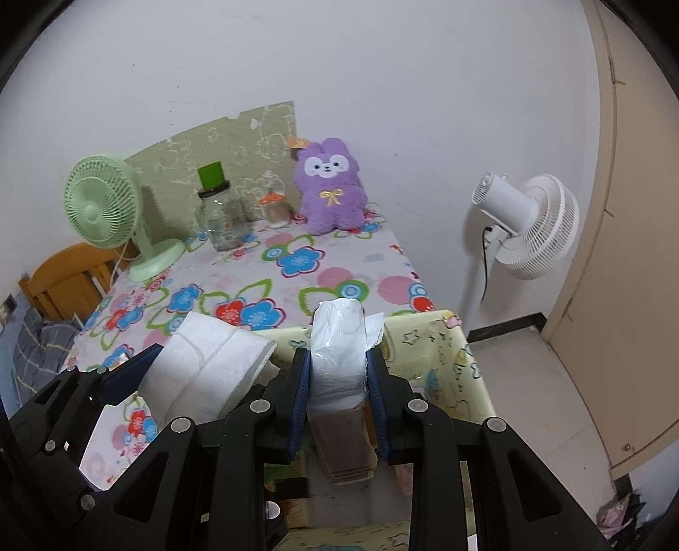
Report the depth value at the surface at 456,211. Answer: The range from the camera to the surface at 456,211 is 67.0 cm.
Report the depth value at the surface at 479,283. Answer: The range from the camera to the surface at 479,283 is 67.0 cm.
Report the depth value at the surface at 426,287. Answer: The range from the camera to the surface at 426,287 is 82.7 cm.
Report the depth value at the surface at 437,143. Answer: The range from the camera to the surface at 437,143 is 54.8 cm.
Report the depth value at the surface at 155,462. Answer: The range from the camera to the surface at 155,462 is 4.7 cm.
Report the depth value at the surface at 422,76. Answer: The range from the camera to the surface at 422,76 is 43.9 cm.
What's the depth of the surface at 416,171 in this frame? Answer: The distance from the camera to the surface at 416,171 is 59.5 cm.
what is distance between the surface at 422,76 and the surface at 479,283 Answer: The distance from the surface at 422,76 to the surface at 479,283 is 57.6 cm.
